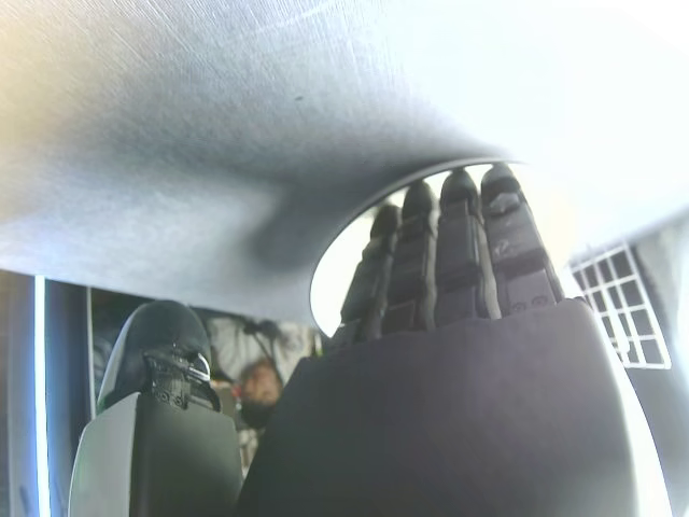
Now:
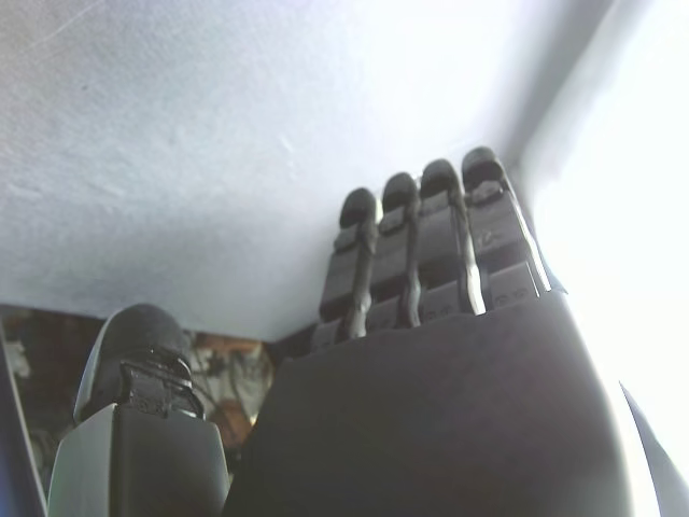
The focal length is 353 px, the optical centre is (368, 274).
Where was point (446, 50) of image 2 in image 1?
out of view
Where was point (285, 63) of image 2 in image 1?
[555, 98]
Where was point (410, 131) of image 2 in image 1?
[616, 186]
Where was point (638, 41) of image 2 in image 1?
out of view
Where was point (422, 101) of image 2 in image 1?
[658, 158]
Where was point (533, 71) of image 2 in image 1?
out of view
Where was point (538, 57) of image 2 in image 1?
out of view
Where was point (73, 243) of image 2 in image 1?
[201, 250]
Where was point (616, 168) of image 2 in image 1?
out of view
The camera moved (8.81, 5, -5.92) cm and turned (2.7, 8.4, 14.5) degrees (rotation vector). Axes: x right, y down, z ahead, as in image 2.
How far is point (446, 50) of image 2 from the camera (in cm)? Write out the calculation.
In image 1: out of view, so can't triangulate
Depth: about 28.4 cm
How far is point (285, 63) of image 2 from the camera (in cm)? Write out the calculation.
In image 1: (555, 98)
Lens distortion: small
With the camera's turn undone = (555, 98) rotated by (-2.7, -8.4, -14.5) degrees = (447, 95)
Parallax in x = 447 - 285 = 162 px
Pixels from centre = 447 - 368 = 79 px
Depth = (focal length * move right - pixels from centre * move ahead) / parallax = (353 * 8.81 - 79 * (-5.92)) / 162 = (3109.93 - (-467.68)) / 162 = 3577.61 / 162 = 22.1 cm
